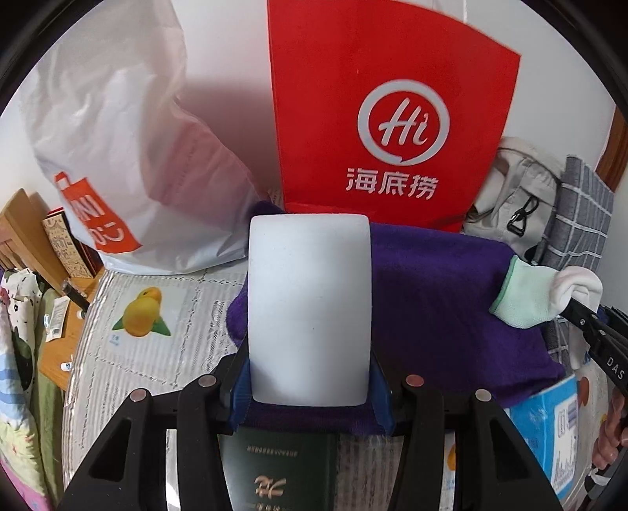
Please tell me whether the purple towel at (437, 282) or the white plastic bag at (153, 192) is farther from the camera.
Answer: The purple towel
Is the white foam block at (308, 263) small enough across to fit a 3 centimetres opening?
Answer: No
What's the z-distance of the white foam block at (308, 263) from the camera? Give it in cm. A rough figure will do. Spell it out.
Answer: Ten centimetres
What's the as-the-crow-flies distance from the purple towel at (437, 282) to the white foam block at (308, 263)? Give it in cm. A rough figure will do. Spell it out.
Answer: Twenty-two centimetres
